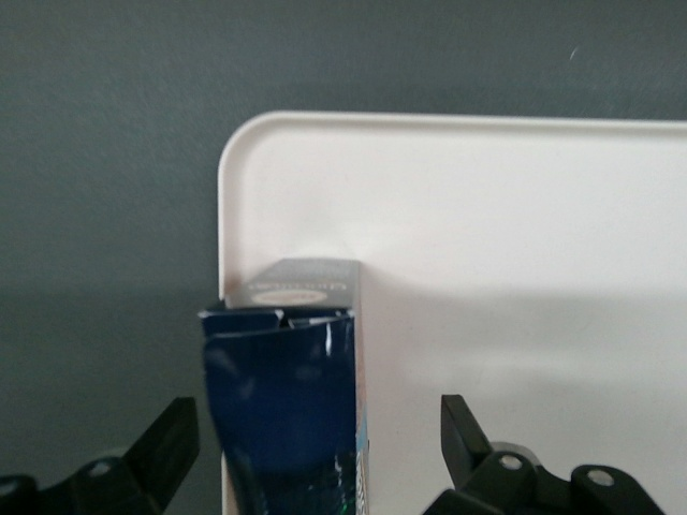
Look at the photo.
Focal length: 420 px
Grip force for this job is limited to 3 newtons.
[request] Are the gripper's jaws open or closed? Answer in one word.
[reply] Open
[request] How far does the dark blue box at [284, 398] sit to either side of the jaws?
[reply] Compared with the fingertips, the dark blue box at [284, 398] sits off to the side by 0.5 cm to the left.
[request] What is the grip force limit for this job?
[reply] The grip force limit is 3 newtons.
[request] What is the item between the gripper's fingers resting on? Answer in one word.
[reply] Tray
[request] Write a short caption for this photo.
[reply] Gripper above a blue box on a white tray
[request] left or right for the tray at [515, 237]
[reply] To line up with the tray at [515, 237], the gripper must shift right.
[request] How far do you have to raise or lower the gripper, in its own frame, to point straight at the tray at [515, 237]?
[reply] Looking through the wrist camera, the vertical separation between the gripper's forward line and the tray at [515, 237] is 5.8 cm up.
